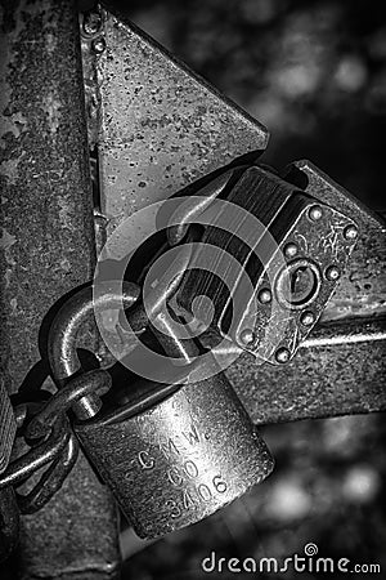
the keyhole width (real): 15 mm
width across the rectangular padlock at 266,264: 49 mm
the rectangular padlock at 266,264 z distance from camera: 446 mm
